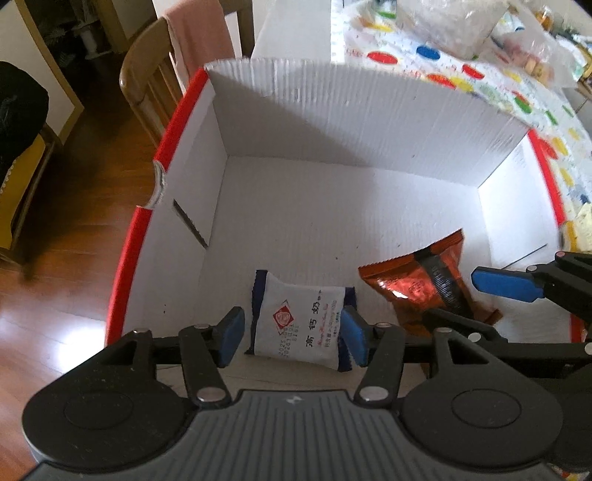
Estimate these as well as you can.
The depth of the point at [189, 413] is 0.053 meters.
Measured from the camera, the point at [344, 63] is 0.316 meters away.
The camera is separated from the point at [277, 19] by 0.383 meters.
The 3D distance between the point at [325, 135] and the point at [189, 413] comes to 0.223 meters.
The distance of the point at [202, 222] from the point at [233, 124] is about 0.088 meters.
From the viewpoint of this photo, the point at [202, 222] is 0.203 meters away.
